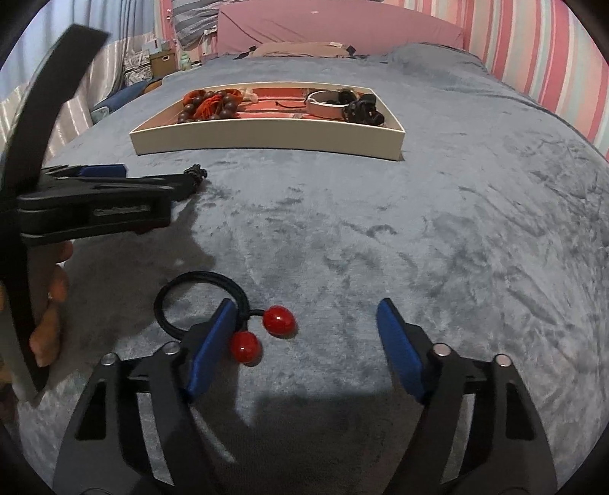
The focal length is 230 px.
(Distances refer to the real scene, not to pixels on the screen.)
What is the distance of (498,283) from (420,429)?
5.83 inches

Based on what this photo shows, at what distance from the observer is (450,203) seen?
17.9cm

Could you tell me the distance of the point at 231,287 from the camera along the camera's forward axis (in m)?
0.126

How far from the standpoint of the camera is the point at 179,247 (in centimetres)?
14.2

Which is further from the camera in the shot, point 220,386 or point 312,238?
point 312,238

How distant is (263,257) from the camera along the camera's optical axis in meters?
0.142

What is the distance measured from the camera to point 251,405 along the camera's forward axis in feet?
0.285

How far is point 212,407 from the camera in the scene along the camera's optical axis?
8.3 cm

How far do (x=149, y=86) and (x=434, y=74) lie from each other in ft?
6.615

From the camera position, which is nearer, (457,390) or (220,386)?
(457,390)

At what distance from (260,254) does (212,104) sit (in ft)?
0.859

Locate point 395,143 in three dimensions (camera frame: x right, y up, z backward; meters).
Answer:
(0.092, 0.100, -0.212)

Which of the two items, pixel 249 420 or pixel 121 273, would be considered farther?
pixel 121 273

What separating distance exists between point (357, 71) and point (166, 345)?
95.8 centimetres

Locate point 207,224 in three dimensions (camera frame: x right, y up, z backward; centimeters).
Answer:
(-6.8, 1.3, -15.5)

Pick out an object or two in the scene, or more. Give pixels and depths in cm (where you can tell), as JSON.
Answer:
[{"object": "black hair tie", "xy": [164, 300]}, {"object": "cream tray", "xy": [266, 140], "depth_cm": 22.4}]

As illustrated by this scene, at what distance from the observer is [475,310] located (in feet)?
0.389

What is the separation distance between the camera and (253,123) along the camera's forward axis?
0.210m
